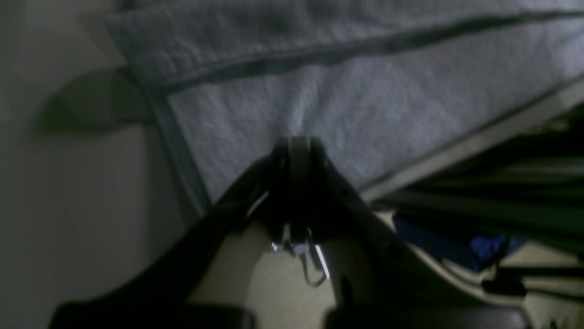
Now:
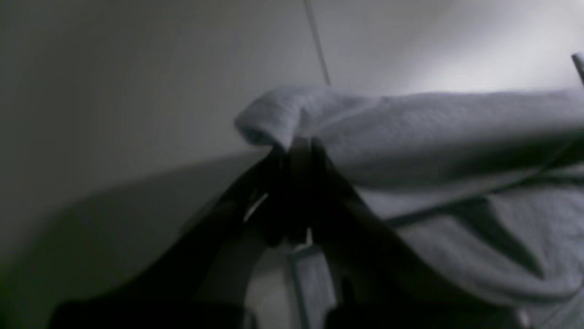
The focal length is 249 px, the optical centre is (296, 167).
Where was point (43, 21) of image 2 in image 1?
out of view
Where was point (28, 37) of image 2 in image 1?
out of view
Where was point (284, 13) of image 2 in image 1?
out of view
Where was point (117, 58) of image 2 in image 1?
out of view
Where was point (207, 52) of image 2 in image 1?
out of view
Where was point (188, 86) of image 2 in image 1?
out of view
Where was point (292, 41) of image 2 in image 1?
out of view
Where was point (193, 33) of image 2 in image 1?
out of view
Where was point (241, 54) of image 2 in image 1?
out of view
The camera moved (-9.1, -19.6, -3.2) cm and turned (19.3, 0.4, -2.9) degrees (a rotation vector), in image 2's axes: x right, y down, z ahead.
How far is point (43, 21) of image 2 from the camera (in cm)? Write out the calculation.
Match in image 1: out of view, so can't triangulate
Depth by eye ≈ 14.7 cm
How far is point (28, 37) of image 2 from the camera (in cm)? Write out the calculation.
Match in image 1: out of view, so can't triangulate
Depth by eye ≈ 14.2 cm
